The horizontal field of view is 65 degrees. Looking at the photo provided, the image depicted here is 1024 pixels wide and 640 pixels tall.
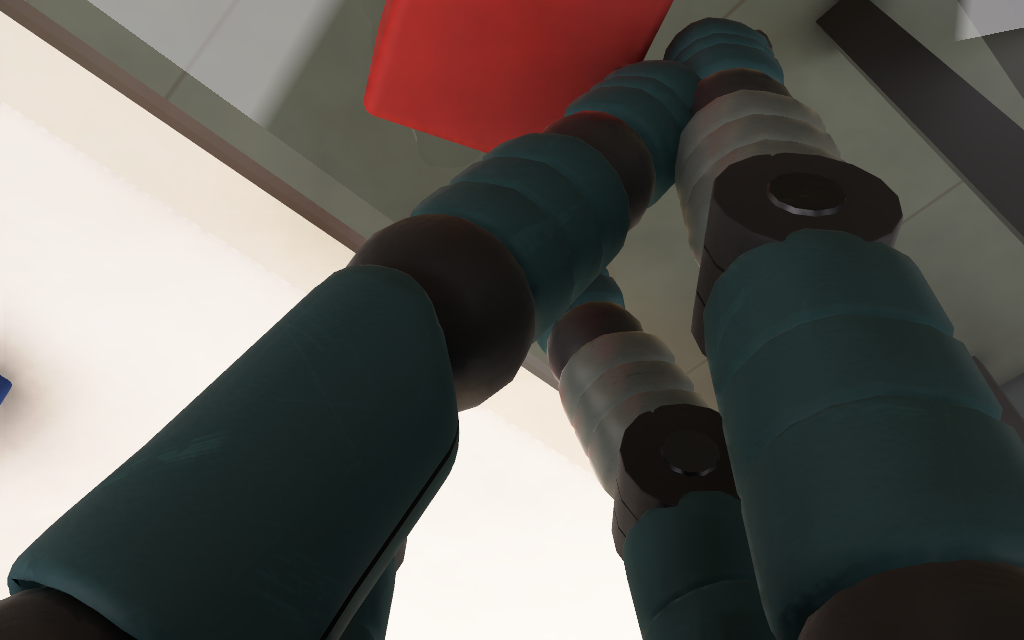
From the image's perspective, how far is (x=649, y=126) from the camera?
0.096m

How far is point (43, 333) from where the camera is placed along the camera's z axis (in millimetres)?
175

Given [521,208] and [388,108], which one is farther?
[388,108]

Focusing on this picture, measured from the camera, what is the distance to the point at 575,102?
0.331ft

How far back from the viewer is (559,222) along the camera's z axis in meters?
0.080

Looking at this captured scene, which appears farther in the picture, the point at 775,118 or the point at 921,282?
the point at 775,118

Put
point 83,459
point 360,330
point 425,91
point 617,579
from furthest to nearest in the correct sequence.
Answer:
point 617,579 > point 83,459 > point 425,91 > point 360,330

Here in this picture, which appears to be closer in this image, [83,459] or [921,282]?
[921,282]

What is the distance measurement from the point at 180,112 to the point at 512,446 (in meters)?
0.109

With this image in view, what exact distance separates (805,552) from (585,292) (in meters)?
0.080

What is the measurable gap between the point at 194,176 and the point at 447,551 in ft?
0.431

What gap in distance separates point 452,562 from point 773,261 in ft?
0.612

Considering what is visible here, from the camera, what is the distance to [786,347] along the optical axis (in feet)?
0.205

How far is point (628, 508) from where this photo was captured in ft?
0.335

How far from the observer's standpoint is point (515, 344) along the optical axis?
0.073 m

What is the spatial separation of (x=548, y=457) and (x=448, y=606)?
74 mm

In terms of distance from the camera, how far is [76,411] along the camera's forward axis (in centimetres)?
19.0

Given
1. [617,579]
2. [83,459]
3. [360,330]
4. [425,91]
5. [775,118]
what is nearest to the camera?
[360,330]

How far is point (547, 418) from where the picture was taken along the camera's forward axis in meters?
0.194

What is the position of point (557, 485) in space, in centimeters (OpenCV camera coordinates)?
(1.2, 4.4, 21.5)

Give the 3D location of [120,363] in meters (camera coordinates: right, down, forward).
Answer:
(-0.089, 0.010, 0.181)

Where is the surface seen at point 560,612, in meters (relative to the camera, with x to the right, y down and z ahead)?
(0.015, 0.093, 0.255)
